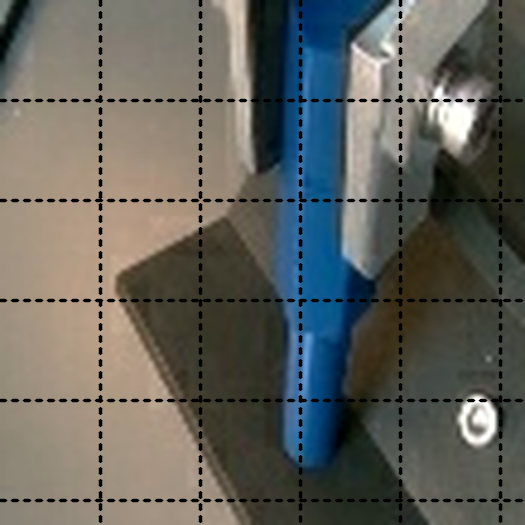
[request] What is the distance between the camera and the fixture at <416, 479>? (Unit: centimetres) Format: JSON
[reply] {"result_cm": 19.7}
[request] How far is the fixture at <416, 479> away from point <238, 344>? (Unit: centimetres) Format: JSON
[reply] {"result_cm": 5.9}
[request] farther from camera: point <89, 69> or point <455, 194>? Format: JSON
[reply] {"result": "point <89, 69>"}
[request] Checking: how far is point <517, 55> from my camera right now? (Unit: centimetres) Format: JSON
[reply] {"result_cm": 20.2}
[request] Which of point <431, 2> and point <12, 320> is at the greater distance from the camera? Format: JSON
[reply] {"result": "point <12, 320>"}
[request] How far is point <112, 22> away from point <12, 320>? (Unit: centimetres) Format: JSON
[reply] {"result_cm": 10.3}
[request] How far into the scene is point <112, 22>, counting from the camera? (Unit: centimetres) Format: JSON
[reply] {"result_cm": 30.4}
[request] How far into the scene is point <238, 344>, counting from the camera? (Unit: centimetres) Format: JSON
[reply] {"result_cm": 21.9}
